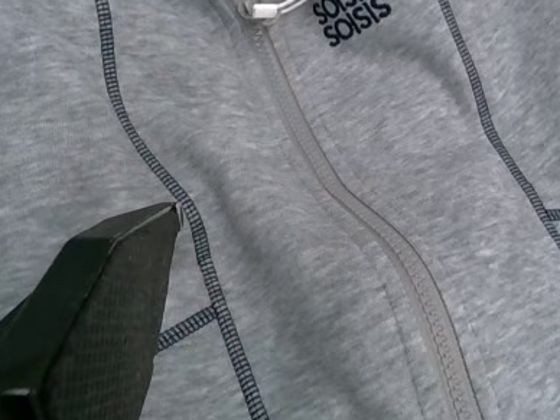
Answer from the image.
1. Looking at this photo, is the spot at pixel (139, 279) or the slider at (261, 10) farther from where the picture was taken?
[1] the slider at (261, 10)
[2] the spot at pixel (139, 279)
1
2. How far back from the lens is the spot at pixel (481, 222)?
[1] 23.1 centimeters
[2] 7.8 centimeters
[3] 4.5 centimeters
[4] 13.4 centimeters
1
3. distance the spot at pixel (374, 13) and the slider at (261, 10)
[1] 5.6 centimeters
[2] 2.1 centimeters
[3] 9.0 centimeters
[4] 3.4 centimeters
1
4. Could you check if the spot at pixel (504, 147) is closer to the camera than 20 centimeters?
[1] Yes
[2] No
2
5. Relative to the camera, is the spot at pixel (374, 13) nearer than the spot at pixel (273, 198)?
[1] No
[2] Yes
1
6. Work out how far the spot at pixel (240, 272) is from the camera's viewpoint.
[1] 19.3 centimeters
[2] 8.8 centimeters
1
